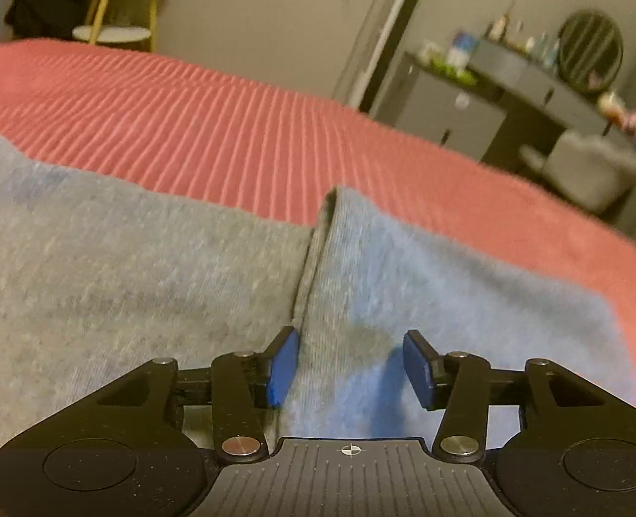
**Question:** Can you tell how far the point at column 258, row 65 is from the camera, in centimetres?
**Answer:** Approx. 158.3 cm

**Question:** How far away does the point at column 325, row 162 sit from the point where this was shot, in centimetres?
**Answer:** Approx. 35.3 cm

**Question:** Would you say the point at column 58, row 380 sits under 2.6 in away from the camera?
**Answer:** No

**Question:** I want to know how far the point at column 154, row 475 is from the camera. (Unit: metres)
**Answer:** Approx. 0.052 m

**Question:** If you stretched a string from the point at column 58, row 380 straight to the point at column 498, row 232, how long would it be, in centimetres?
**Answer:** Approx. 41.2 cm

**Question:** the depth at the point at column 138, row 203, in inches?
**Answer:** Approx. 8.9 in

